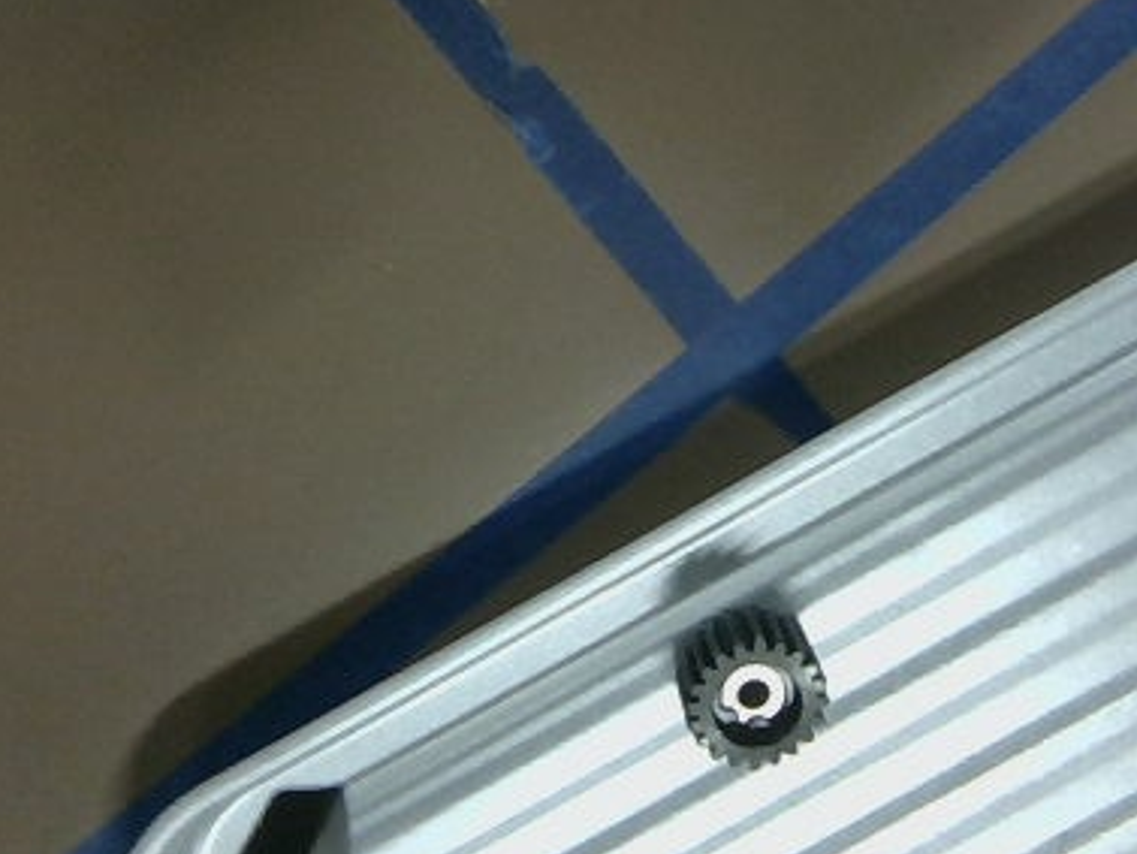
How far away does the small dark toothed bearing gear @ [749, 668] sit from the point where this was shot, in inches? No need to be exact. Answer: Depth: 8 in.
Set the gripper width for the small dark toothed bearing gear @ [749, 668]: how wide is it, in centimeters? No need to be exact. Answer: I'd put it at 2 cm.
